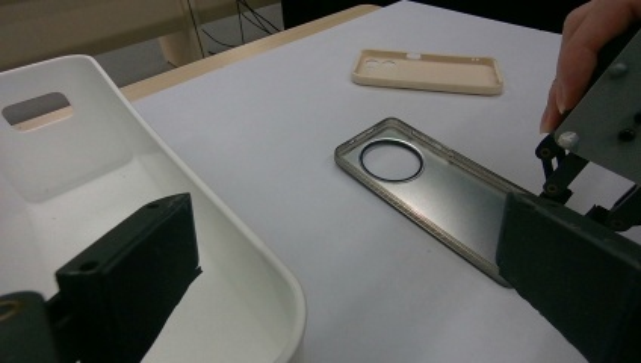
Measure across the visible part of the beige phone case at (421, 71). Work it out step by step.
Real size ≈ 17.2 cm
Endpoints: (355, 66), (501, 77)
Size in the image = √((501 − 355)² + (77 − 66)²) = 146 px
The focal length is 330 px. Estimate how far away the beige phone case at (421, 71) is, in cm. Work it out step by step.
Depth = focal length × real size / size in the image = 330 × 17.2 / 146 = 38.9 cm
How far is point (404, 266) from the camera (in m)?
0.216
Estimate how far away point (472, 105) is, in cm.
35.4
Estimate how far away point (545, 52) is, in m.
0.432
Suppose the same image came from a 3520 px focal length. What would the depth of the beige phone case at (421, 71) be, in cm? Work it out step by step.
Depth = focal length × real size / size in the image = 3520 × 17.2 / 146 = 414.7 cm
